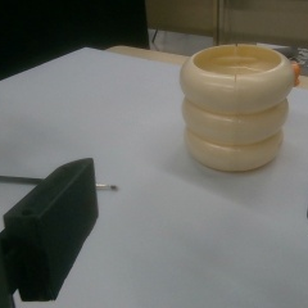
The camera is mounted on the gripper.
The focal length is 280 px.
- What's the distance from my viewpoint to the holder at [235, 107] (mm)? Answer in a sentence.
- From the viewpoint of this photo, the holder at [235, 107] is 231 mm away.
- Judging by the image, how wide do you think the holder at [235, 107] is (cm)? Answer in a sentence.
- To fit around the holder at [235, 107], the fingers should spread 9.7 cm.
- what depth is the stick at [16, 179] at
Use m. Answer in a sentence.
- The estimated depth of the stick at [16, 179] from the camera is 0.297 m.
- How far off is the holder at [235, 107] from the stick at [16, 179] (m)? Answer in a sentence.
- distance from the stick at [16, 179] to the holder at [235, 107] is roughly 0.240 m
